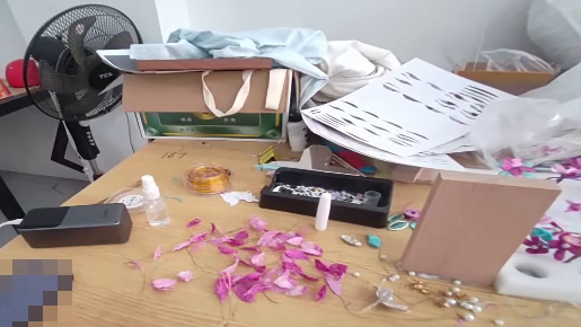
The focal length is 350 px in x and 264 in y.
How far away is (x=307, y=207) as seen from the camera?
498mm

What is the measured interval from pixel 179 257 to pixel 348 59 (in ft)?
1.94

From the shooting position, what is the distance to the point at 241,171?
599 millimetres

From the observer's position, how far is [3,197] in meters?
1.06

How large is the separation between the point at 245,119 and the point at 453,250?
1.502ft

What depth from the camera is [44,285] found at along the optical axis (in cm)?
31.5

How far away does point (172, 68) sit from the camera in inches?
22.84

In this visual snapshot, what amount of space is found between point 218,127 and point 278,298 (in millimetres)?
483

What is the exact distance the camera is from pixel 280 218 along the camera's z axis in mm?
478

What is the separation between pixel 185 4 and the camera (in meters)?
1.11

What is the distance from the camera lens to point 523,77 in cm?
76.7

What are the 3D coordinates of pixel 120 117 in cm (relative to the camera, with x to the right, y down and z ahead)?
(-64.0, -24.0, 125.9)

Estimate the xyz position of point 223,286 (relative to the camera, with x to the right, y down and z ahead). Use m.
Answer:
(-0.068, 0.170, 0.351)

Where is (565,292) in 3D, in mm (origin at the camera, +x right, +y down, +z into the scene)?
(242, 159, 388)

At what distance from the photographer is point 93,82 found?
0.87 m
